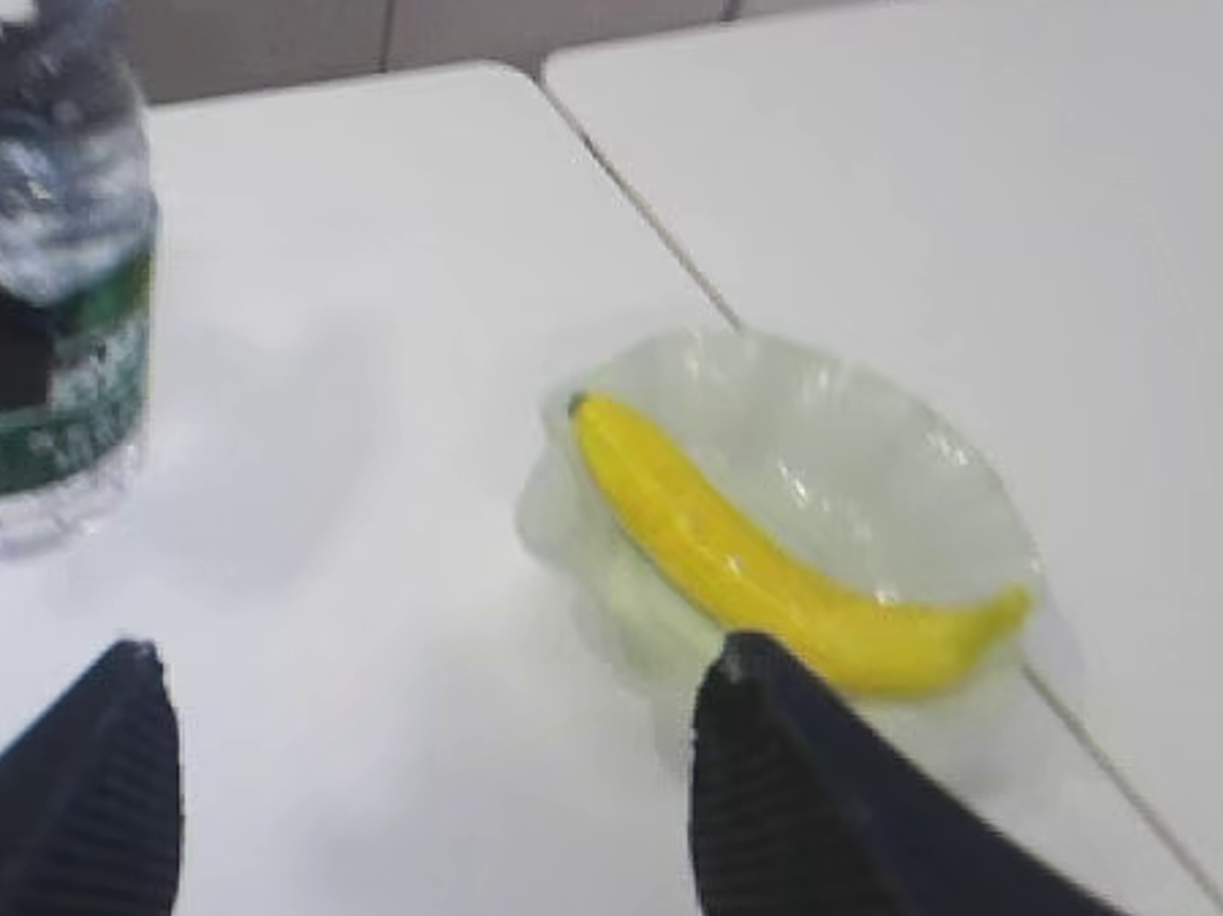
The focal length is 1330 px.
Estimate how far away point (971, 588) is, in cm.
56.4
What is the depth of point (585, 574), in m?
0.577
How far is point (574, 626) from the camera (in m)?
0.566
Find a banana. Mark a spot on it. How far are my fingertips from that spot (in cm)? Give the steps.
Where the fingertips would meet: at (430, 675), depth: about 12.1 cm
Banana: at (868, 648), depth: about 52.7 cm
Ahead = object depth - fingertip depth = 52.7 - 12.1 = 40.6 cm
Right of the fingertips: about 16.9 cm
Down from the fingertips: about 7.4 cm
Distance = sqrt(ahead^2 + right^2 + down^2) = sqrt(40.6^2 + 16.9^2 + 7.4^2) = 44.6 cm
